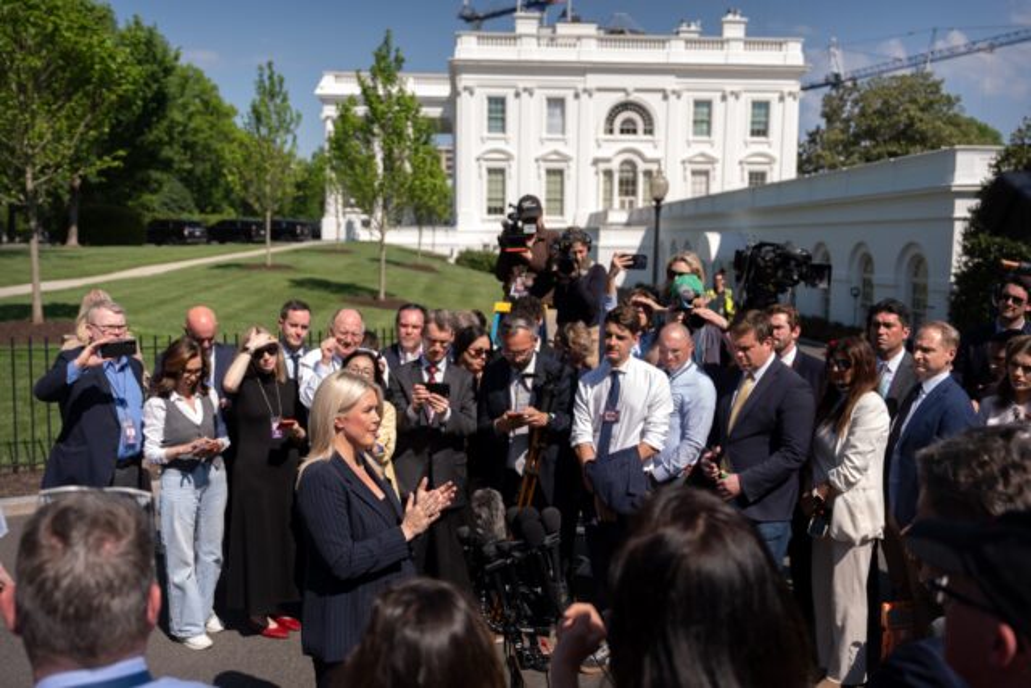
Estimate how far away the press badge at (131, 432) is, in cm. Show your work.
Opposite edges: (130, 418), (130, 445)
Real size across the view ≈ 14.5 cm
Size in the image = 445 − 418 = 27 px
Focal length ≈ 920 px
Depth = focal length × real size ÷ size in the image = 920 × 14.5 ÷ 27 = 494.1 cm
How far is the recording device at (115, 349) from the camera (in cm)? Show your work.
Opposite edges: (98, 353), (136, 345)
Real size across the view ≈ 18.9 cm
Size in the image = √((136 − 98)² + (353 − 345)²) = 39 px
Depth = focal length × real size ÷ size in the image = 920 × 18.9 ÷ 39 = 445.8 cm
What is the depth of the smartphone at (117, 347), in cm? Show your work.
Opposite edges: (99, 353), (136, 345)
Real size across the view ≈ 18.7 cm
Size in the image = √((136 − 99)² + (353 − 345)²) = 38 px
Depth = focal length × real size ÷ size in the image = 920 × 18.7 ÷ 38 = 452.7 cm
